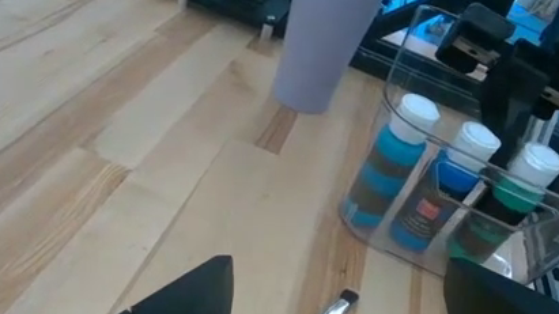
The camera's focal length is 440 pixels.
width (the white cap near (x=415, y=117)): 0.024 metres
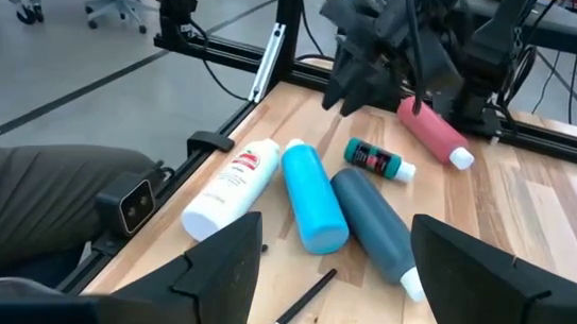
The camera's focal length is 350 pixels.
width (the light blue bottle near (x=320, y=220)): 0.047 metres
